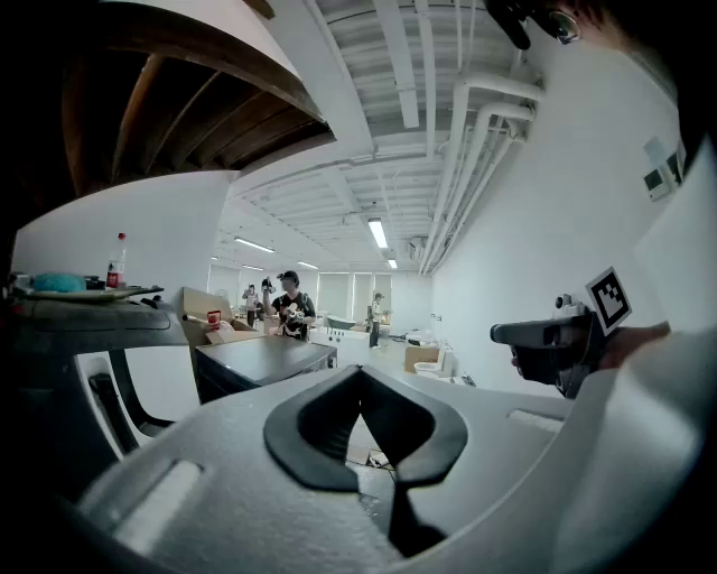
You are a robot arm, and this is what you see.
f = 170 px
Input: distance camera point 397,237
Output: 3.703 m.
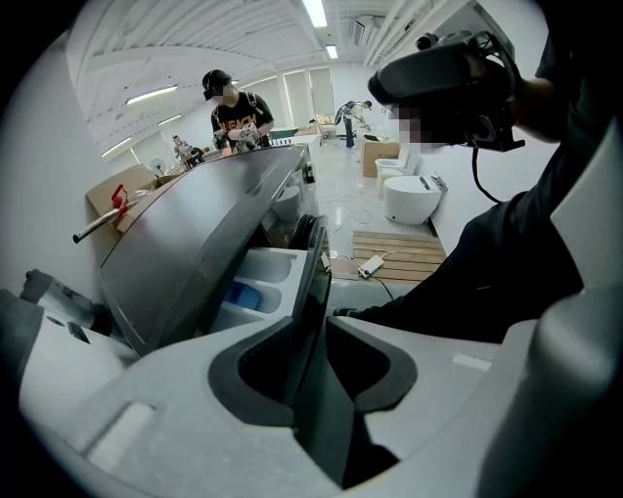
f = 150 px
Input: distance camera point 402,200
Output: 1.441 m.
